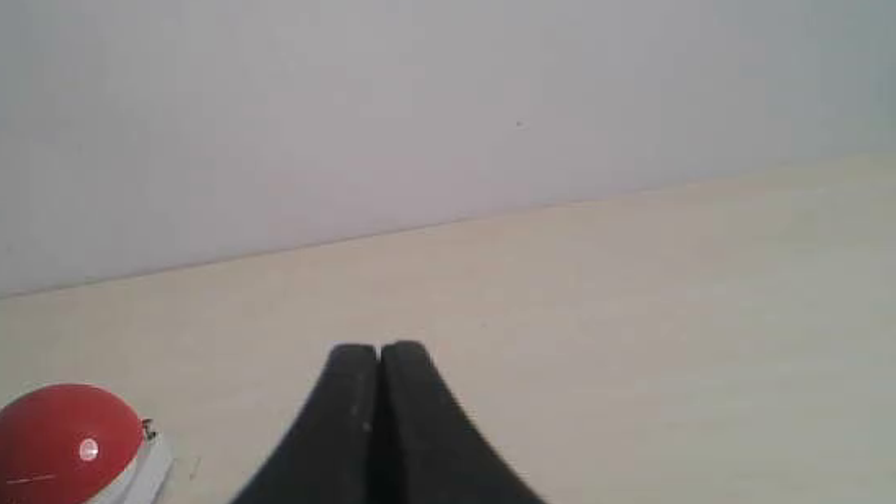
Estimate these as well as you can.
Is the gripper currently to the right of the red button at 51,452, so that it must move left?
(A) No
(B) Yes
B
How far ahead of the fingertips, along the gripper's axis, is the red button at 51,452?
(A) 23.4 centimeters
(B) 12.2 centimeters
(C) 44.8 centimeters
A
